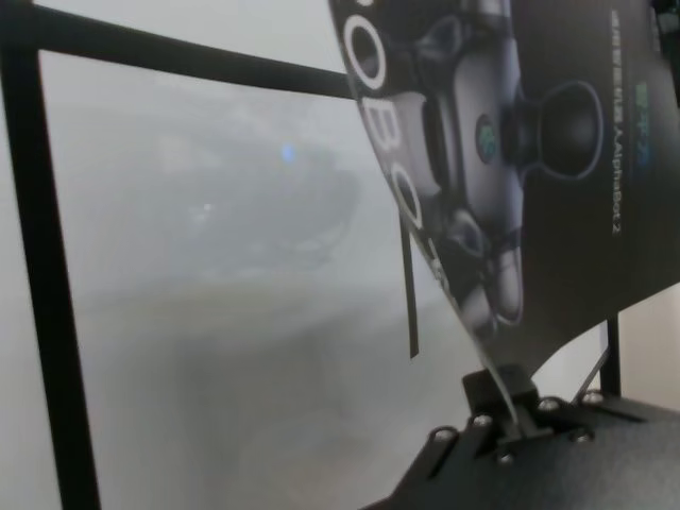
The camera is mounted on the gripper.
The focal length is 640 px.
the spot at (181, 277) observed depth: 28.1 cm
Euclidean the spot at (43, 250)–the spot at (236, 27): 14.9 cm
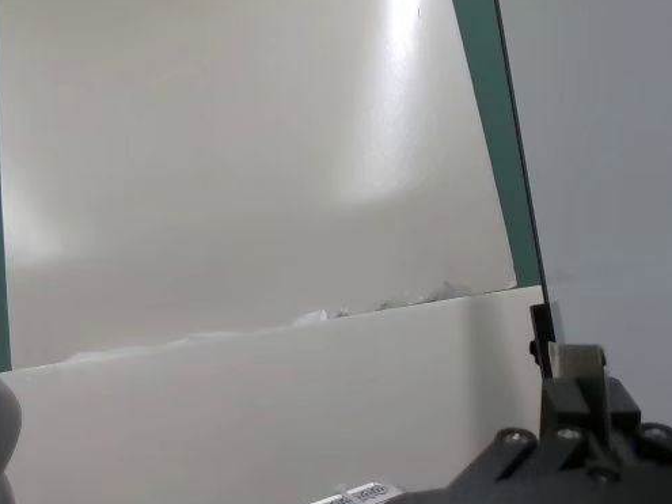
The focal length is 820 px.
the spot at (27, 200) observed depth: 145.0 cm
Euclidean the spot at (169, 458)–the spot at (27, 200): 56.2 cm
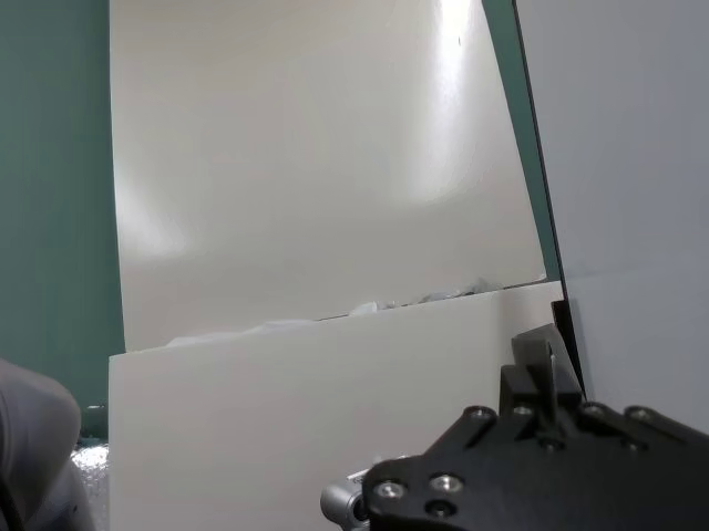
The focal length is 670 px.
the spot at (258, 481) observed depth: 109.2 cm
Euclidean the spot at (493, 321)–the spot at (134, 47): 103.6 cm
